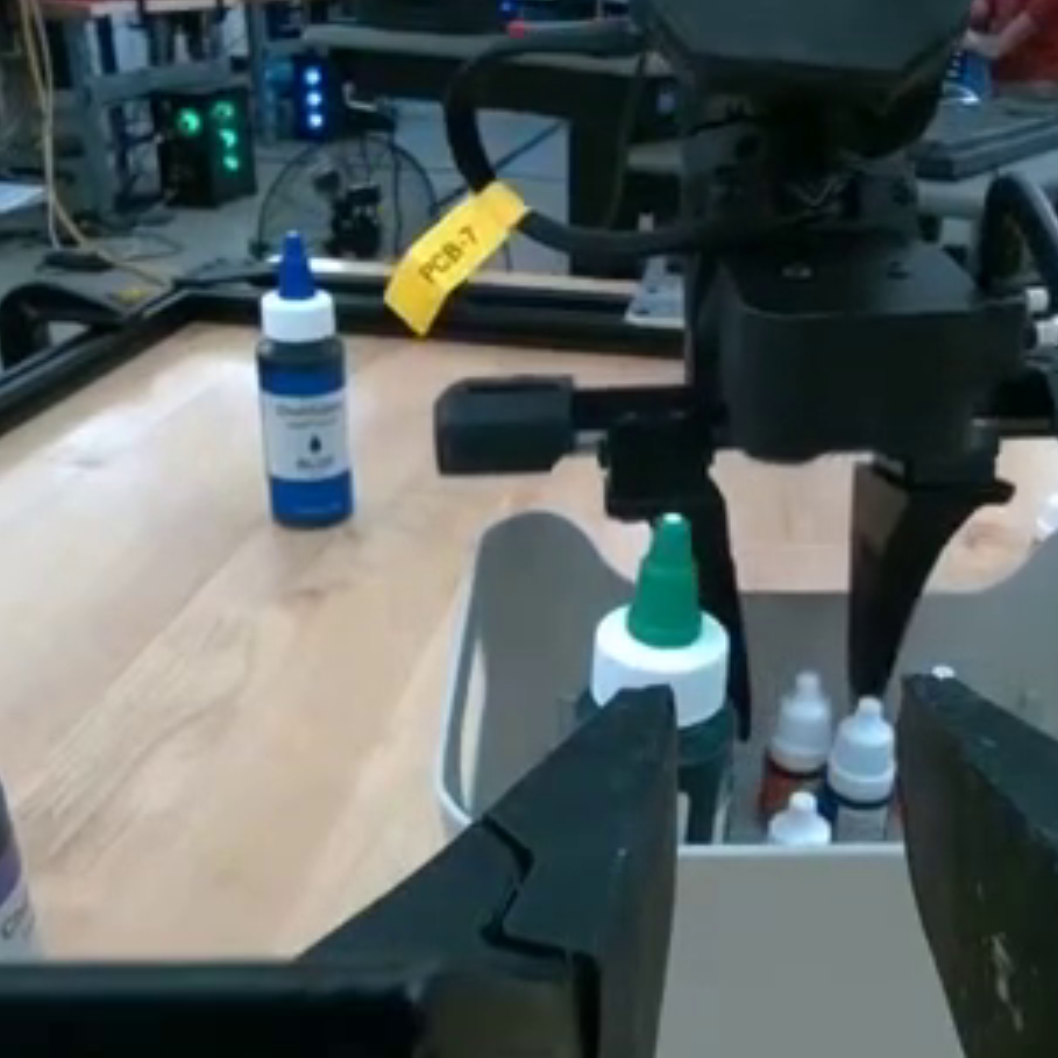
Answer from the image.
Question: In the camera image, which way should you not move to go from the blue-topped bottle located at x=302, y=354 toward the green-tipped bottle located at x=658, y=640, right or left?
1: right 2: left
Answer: 2

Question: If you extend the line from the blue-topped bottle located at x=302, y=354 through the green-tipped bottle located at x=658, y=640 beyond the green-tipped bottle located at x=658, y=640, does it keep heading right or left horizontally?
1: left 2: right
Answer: 2

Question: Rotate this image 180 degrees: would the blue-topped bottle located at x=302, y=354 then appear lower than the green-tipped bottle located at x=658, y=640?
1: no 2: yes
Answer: 2

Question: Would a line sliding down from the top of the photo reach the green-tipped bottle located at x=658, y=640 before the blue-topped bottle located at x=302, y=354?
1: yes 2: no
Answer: 2

